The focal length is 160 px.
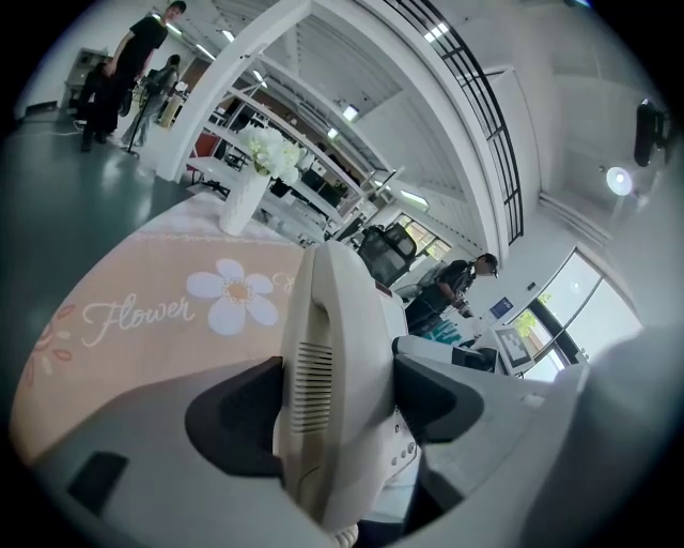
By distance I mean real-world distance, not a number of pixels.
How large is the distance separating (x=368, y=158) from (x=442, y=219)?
3.157 m

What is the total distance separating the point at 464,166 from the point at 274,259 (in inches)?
92.82

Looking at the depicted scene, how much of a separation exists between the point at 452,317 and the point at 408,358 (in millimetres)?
3109

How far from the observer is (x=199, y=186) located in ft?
5.107

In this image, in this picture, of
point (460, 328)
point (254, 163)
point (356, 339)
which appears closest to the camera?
point (356, 339)

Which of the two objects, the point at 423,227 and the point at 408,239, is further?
the point at 423,227

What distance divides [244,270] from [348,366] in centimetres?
33.5

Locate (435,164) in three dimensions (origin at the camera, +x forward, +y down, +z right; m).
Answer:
(2.218, -1.914, 1.633)

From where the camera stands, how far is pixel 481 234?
226.3 cm

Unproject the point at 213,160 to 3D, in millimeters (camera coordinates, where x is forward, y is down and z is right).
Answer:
(1469, -1466, -1607)

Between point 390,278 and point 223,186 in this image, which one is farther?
point 223,186

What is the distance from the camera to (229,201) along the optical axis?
1.039 feet

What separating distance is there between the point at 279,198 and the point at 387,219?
3.447m

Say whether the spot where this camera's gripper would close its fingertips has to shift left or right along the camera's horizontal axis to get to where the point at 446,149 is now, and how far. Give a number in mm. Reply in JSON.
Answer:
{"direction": "right", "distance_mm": 1267}

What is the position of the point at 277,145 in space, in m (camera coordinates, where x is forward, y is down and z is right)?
(0.236, -0.238, -0.114)

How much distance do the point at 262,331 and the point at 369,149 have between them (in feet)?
6.339

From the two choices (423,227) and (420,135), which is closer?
(420,135)

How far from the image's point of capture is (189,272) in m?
0.219

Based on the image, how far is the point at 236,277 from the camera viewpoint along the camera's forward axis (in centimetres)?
29.2

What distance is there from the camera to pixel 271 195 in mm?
2019

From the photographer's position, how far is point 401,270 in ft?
4.230

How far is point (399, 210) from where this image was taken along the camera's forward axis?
178.26 inches

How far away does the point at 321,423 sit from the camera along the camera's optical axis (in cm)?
6.8

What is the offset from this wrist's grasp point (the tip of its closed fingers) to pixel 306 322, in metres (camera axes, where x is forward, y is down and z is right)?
(-0.025, -0.028, -0.027)

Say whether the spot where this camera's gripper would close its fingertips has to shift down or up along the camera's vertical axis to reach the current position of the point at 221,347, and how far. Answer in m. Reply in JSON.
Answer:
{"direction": "down", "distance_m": 0.049}

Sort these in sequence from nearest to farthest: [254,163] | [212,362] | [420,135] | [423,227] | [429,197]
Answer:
[212,362] → [254,163] → [420,135] → [429,197] → [423,227]

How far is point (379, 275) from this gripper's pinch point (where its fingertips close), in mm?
1193
